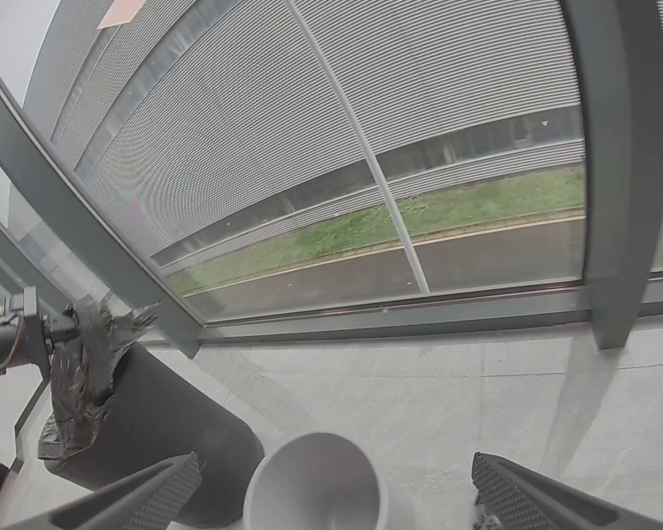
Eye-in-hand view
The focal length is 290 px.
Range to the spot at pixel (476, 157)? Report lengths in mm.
499mm
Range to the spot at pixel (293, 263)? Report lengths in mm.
837mm
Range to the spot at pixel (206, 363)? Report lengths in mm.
1130mm
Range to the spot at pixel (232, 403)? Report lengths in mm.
874mm
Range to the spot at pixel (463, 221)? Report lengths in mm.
593mm
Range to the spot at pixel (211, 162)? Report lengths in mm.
684mm
